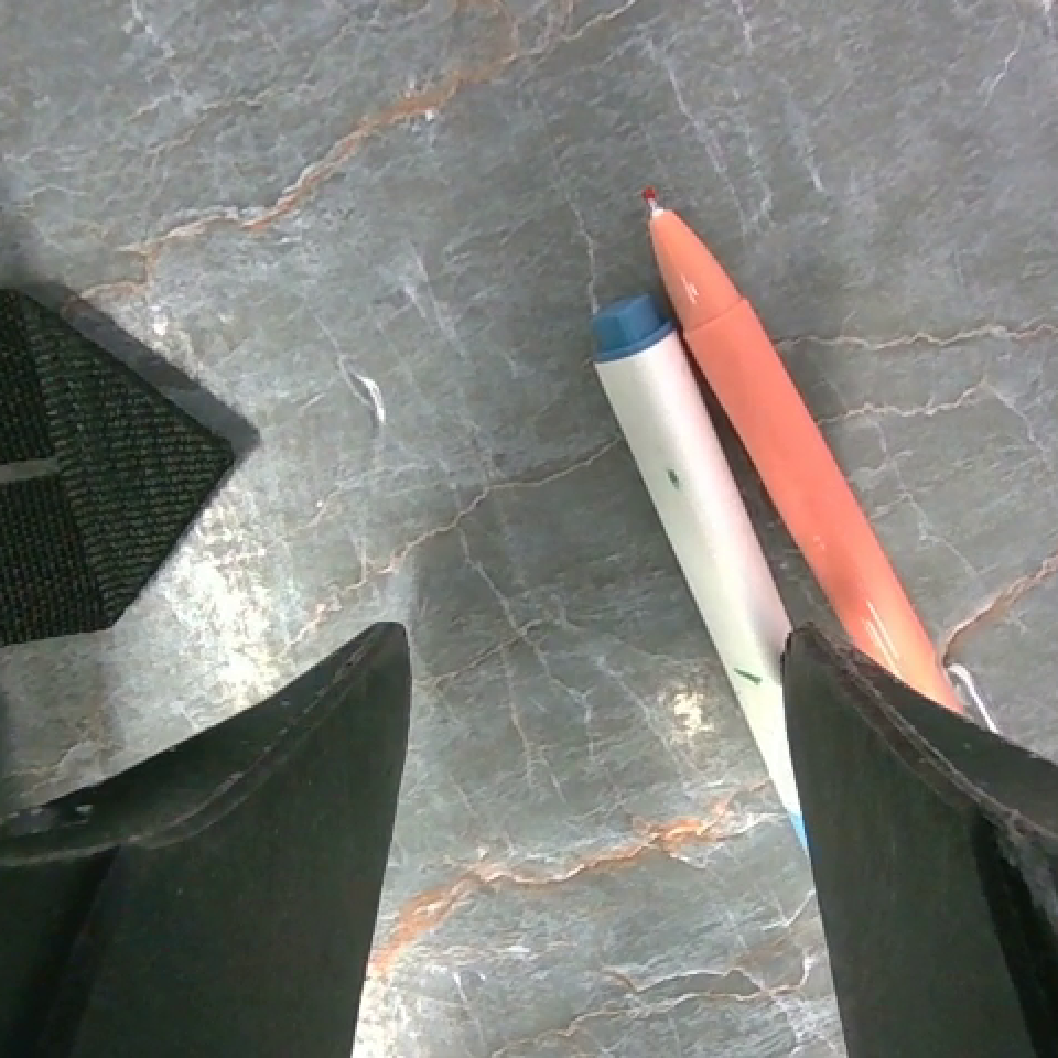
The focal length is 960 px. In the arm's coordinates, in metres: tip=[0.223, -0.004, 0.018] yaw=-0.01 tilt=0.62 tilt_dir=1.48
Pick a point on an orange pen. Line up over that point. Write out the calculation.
Orange pen: at (779, 430)
Going straight down, the gripper lands at: (592, 610)
Error right in the image ~ 0.029 m
Error up in the image ~ 0.032 m
Image right, in the arm's axes = (cos(yaw), sin(yaw)) = (cos(-0.01), sin(-0.01)) = (1.000, -0.010)
Image up, in the arm's axes = (-sin(yaw), cos(yaw)) = (0.010, 1.000)
Move = error right * image right + error up * image up = 0.029 * (1.000, -0.010) + 0.032 * (0.010, 1.000) = (0.029, 0.032) m
New position = tip + move = (0.223, -0.004) + (0.029, 0.032) = (0.252, 0.028) m
Length of the move = sqrt(0.029**2 + 0.032**2) = 0.043 m
Lined up to begin with (within 0.02 m)? 0.043 >= 0.02, so no
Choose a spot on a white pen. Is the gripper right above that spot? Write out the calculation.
White pen: at (693, 494)
Going straight down, the gripper lands at: (592, 610)
Error right in the image ~ 0.016 m
Error up in the image ~ 0.022 m
Image right, in the arm's axes = (cos(yaw), sin(yaw)) = (cos(-0.01), sin(-0.01)) = (1.000, -0.010)
Image up, in the arm's axes = (-sin(yaw), cos(yaw)) = (0.010, 1.000)
Move = error right * image right + error up * image up = 0.016 * (1.000, -0.010) + 0.022 * (0.010, 1.000) = (0.016, 0.022) m
New position = tip + move = (0.223, -0.004) + (0.016, 0.022) = (0.239, 0.018) m
Length of the move = sqrt(0.016**2 + 0.022**2) = 0.027 m
Lined up (within 0.02 m)? 0.027 >= 0.02, so no
